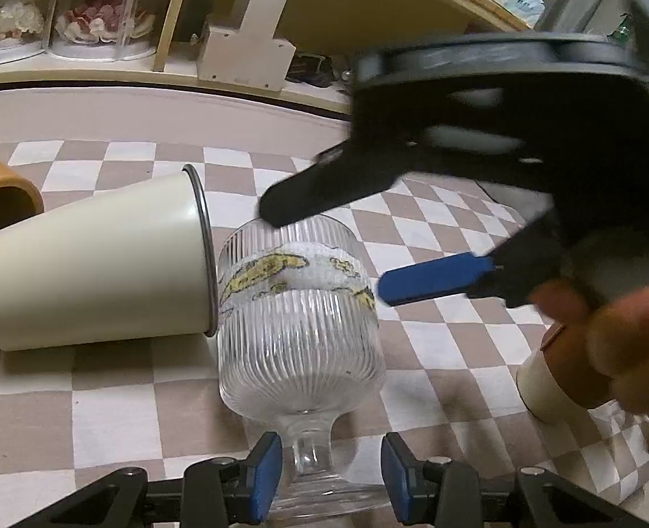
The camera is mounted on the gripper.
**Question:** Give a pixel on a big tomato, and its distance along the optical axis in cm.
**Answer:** I can't find the big tomato in this picture.

**Question:** Is the camera closer to point column 217, row 447 than to point column 75, row 483? Answer yes or no.
**Answer:** No.

**Question:** If I'm looking through this camera, how far away is the wooden shelf at column 48, row 70?
**Answer:** 47.0 cm.

**Question:** Give the pixel coordinates of a cream tumbler.
**Answer:** column 99, row 265

